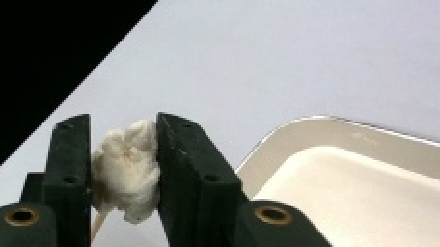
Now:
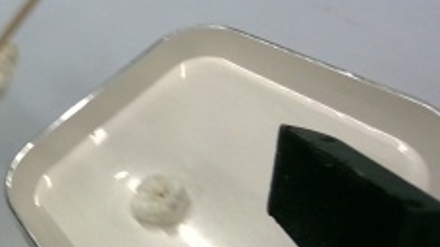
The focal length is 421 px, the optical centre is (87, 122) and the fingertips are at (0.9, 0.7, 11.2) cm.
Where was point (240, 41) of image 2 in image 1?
[346, 128]
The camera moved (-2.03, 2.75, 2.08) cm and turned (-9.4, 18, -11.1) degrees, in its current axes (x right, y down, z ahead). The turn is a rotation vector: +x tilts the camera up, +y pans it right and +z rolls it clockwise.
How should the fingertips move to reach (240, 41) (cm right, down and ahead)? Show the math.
Match in image 1: (346, 128)
Lens distortion: small
With the camera's turn undone = (346, 128) rotated by (9.4, -18, 11.1) degrees = (191, 94)
Parallax in y = 94 - 41 = 53 px
Pixels from centre = 94 - 122 = -28 px
Depth = (focal length * move down - pixels from centre * move ahead) / parallax = (421 * 2.75 - (-28) * 2.08) / 53 = (1157.75 - (-58.24)) / 53 = 1215.99 / 53 = 22.9 cm
Right of the camera = (x - centre x) * depth / focal length = (240 - 87) * 22.9 / 421 = 8.3 cm
Down from the camera = (y - centre y) * depth / focal length = (41 - 122) * 22.9 / 421 = -4.4 cm
From the fingertips = (right, down, depth) - fingertips = (8.3, -4.4, 22.9) - (0.9, 0.7, 11.2) = (7.4, -5.1, 11.7) cm
Would closing now pinch that exact spot? no
